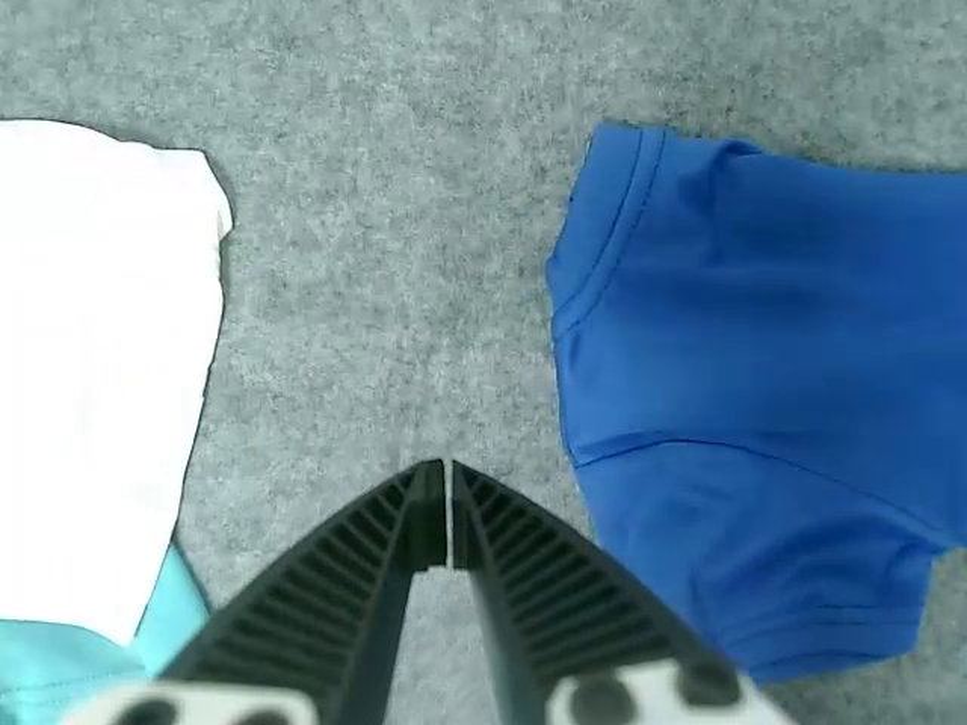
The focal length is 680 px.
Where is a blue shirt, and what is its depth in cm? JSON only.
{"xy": [756, 378], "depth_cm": 24.5}
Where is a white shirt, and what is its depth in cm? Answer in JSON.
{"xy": [91, 348], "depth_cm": 26.2}
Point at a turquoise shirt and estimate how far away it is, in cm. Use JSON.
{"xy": [46, 672], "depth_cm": 26.5}
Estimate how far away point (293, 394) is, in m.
0.273
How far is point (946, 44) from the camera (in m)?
0.255
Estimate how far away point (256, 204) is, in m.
0.272
